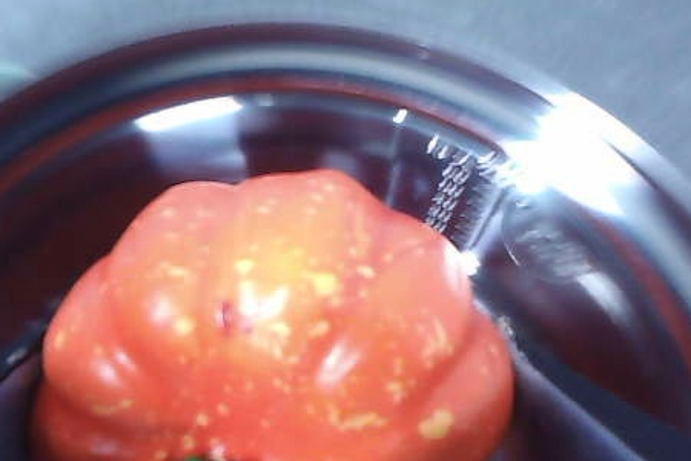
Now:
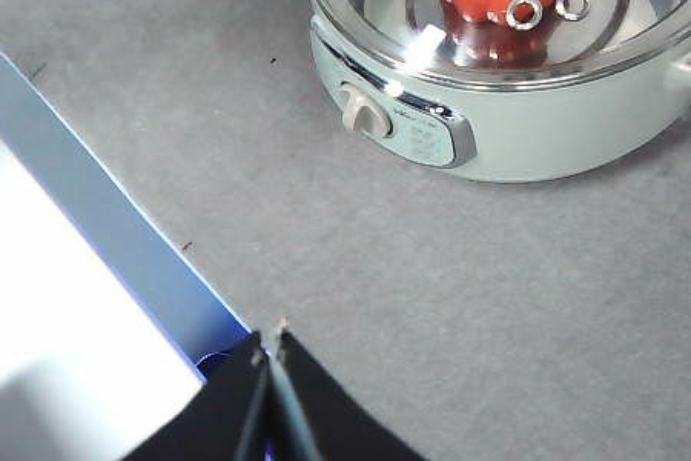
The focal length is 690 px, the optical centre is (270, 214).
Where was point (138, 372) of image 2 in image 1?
out of view
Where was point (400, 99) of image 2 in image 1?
out of view
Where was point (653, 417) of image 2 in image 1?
out of view
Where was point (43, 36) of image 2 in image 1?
out of view
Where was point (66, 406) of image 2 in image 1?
out of view
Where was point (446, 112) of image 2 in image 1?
out of view
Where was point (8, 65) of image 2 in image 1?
out of view
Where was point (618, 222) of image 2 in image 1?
out of view
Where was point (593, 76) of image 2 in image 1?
out of view
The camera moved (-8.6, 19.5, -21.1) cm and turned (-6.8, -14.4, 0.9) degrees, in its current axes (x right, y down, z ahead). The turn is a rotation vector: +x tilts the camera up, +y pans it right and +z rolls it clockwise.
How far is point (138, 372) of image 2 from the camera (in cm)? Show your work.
Match in image 1: out of view, so can't triangulate
Estimated depth ~ 47.0 cm
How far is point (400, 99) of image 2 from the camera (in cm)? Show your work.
Match in image 1: out of view, so can't triangulate
Estimated depth ~ 36.1 cm
